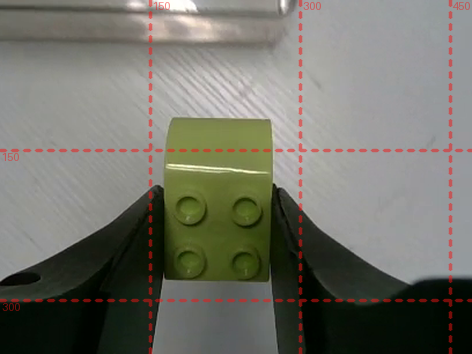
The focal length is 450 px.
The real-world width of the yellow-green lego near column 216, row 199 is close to 3.0 centimetres.
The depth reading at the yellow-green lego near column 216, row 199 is 12.9 centimetres.
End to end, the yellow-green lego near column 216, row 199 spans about 4.8 centimetres.
